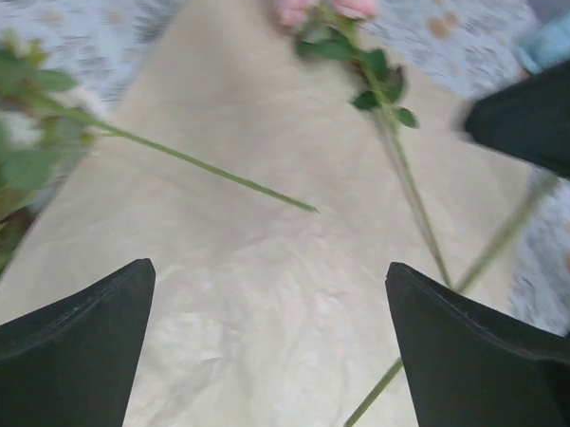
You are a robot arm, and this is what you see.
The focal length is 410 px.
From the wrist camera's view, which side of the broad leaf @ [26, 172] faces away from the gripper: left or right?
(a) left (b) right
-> (a) left
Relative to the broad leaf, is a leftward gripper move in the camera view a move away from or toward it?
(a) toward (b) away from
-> (a) toward
